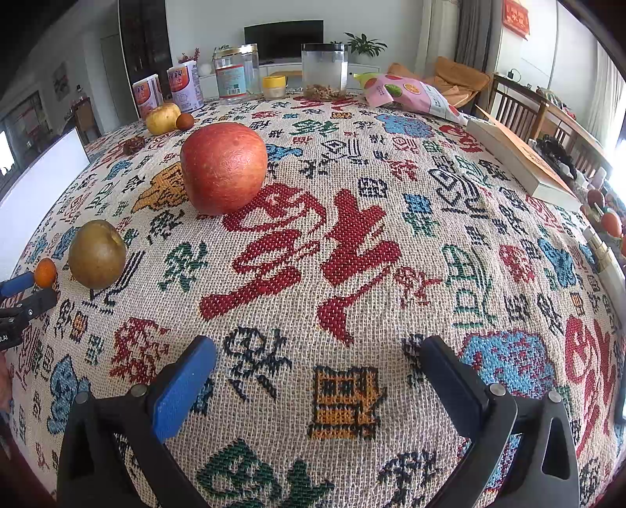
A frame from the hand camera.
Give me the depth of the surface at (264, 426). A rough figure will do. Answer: 3 inches
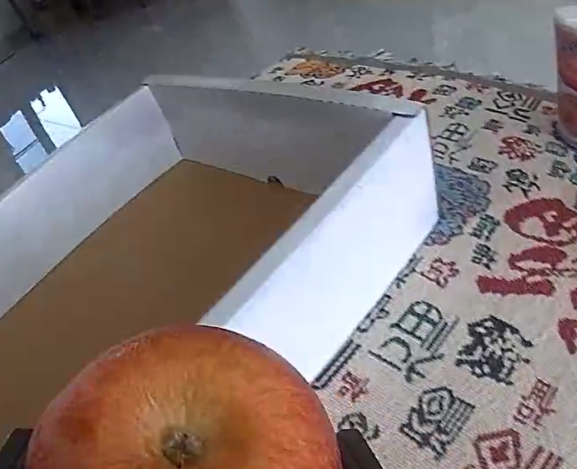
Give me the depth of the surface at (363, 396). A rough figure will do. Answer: 12 inches
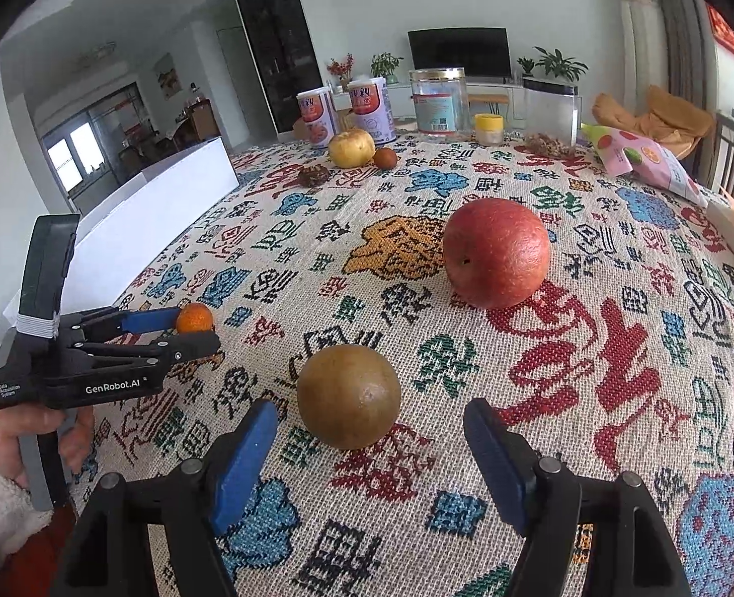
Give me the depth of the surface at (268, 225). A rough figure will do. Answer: 13 inches
